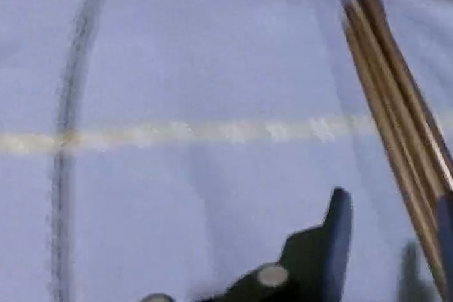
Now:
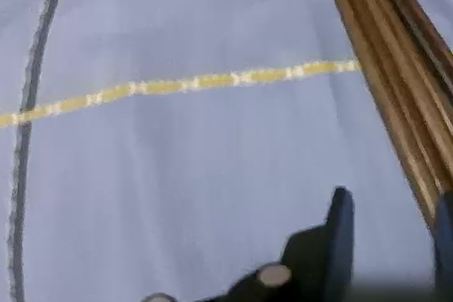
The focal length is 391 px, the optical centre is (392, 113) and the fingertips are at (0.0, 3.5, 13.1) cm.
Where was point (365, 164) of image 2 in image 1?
[377, 207]
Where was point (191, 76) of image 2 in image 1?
[227, 119]
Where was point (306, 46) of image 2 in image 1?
[327, 102]
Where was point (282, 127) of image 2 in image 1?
[311, 171]
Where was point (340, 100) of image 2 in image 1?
[359, 153]
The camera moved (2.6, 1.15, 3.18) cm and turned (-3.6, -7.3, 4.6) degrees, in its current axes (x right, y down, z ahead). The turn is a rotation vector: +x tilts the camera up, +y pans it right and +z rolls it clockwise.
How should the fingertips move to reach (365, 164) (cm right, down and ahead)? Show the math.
Same point in image 1: (377, 207)
Lens distortion: small
With the camera's turn undone = (377, 207) rotated by (3.6, 7.3, -4.6) degrees = (433, 181)
Shift in x = 433 - 365 = 68 px
Pixels from centre = 433 - 392 = 41 px
Depth = (focal length × move right - pixels from centre × move ahead) / shift = (391 × 2.6 - 41 × 3.18) / 68 = (1016.6 - 130.38) / 68 = 886.22 / 68 = 13.0 cm
Right of the camera = (x - centre x) × depth / focal length = (365 - 392) × 13.0 / 391 = -0.9 cm
Down from the camera = (y - centre y) × depth / focal length = (164 - 113) × 13.0 / 391 = 1.7 cm
Offset = (right, down, depth) - fingertips = (-0.9, 1.7, 13.0) - (0.0, 3.5, 13.1) = (-0.9, -1.8, -0.1) cm
Is that point where the fingertips would close? maybe
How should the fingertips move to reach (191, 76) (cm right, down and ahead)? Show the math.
Same point in image 1: (227, 119)
Lens distortion: too large to triangulate
Depth ≈ 13.3 cm
Right of the camera ≈ -7.6 cm
Down from the camera ≈ -1.4 cm
Offset = (right, down, depth) - fingertips = (-7.6, -1.4, 13.3) - (0.0, 3.5, 13.1) = (-7.6, -4.9, 0.2) cm
Is that point where the fingertips would close? no
